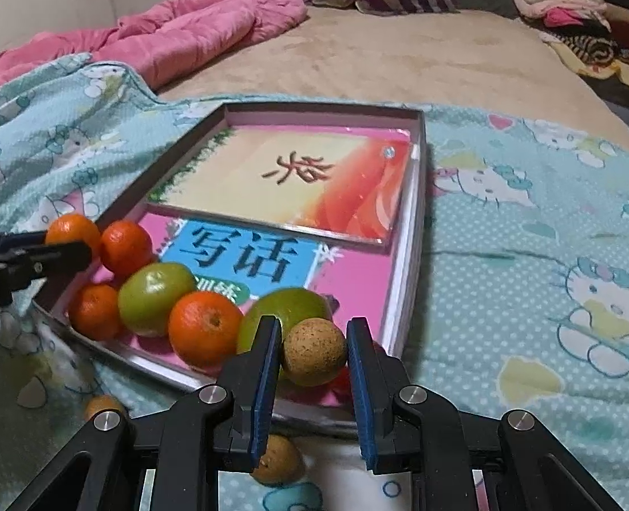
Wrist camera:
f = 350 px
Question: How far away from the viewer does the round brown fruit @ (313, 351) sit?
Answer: 10.7 cm

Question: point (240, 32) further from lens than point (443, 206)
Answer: yes

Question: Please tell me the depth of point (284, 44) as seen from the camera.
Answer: 74.6 cm

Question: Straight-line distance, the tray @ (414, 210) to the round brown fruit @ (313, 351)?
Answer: 15.6 cm

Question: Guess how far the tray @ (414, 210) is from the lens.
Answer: 23.3 cm

